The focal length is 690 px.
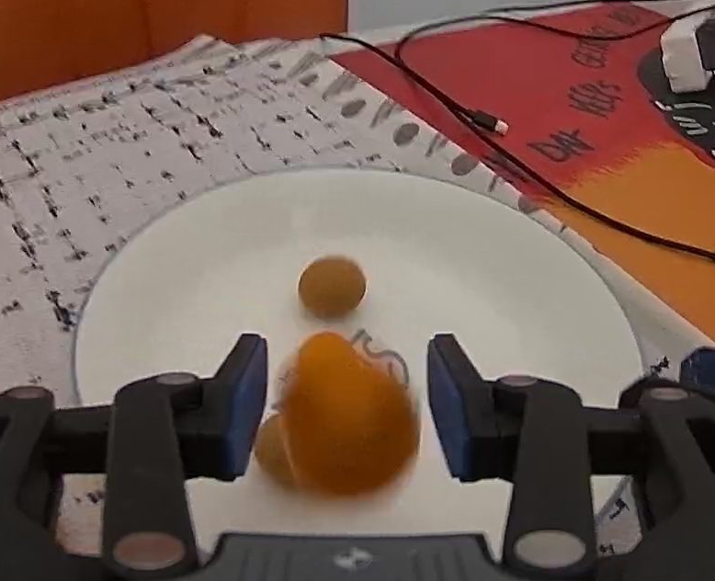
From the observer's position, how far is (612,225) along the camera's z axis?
0.381 m

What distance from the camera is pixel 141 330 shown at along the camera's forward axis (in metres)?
0.250

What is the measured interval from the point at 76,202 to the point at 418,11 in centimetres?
89.4

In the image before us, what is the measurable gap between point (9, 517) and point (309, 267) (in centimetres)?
22.5

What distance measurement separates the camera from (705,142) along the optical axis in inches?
18.86

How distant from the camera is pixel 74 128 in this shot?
1.296 ft

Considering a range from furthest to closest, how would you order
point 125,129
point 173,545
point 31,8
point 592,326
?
point 31,8
point 125,129
point 592,326
point 173,545

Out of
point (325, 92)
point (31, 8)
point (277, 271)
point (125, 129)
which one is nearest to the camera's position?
point (277, 271)

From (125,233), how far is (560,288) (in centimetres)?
20.6

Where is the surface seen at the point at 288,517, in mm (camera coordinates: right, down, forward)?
(-23, 76, 218)

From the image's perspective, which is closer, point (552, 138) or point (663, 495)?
point (663, 495)

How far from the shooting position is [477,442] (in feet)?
0.334

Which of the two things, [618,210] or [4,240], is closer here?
[4,240]

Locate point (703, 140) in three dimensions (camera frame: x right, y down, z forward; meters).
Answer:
(0.274, -0.111, 0.482)

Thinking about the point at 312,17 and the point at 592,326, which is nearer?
the point at 592,326

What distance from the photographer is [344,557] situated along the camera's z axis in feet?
0.192

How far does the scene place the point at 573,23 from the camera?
0.647 meters

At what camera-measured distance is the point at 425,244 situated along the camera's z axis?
0.311 meters

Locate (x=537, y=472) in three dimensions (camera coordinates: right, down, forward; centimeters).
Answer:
(2.1, 2.2, 7.9)

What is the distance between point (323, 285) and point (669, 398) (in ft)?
0.637

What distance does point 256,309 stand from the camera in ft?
0.936

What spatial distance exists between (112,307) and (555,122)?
0.354 metres

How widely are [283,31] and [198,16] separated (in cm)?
10.3
